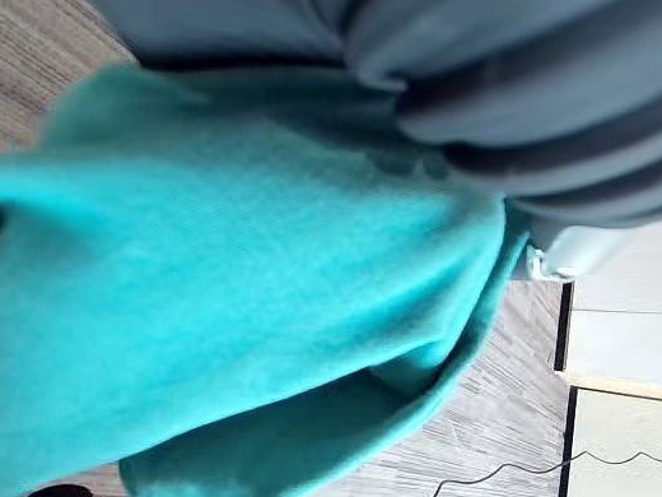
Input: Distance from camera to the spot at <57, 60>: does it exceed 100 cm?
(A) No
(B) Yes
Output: A
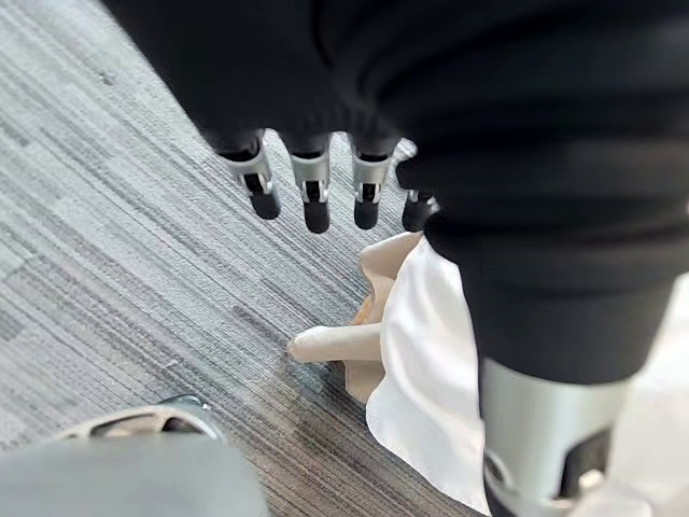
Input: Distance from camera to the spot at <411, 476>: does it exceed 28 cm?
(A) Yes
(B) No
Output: A
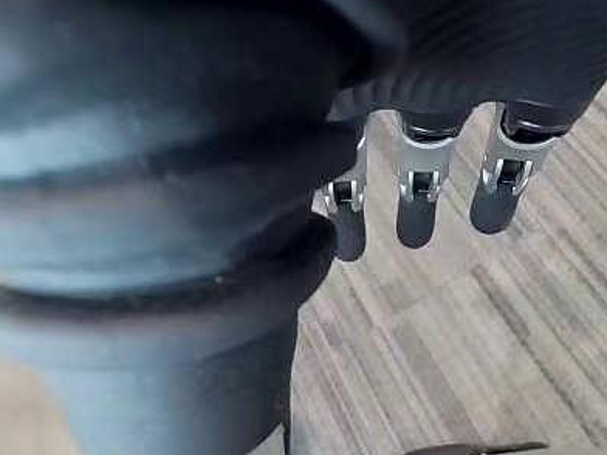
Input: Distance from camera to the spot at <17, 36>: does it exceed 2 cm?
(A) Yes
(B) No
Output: A
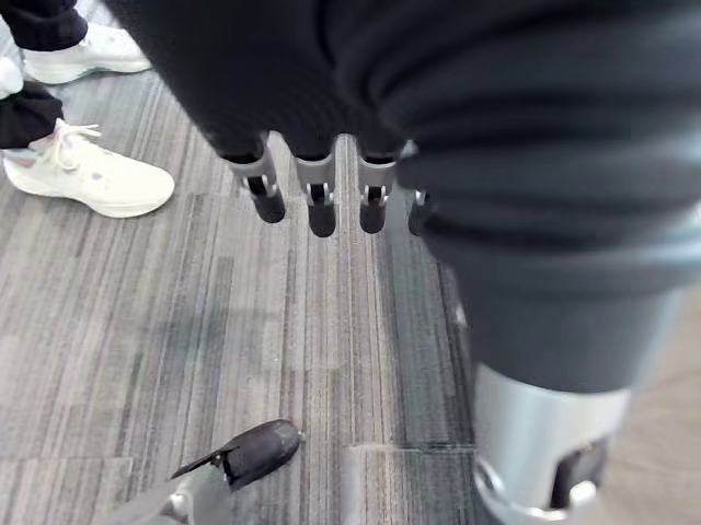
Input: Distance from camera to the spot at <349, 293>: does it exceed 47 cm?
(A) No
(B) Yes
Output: B
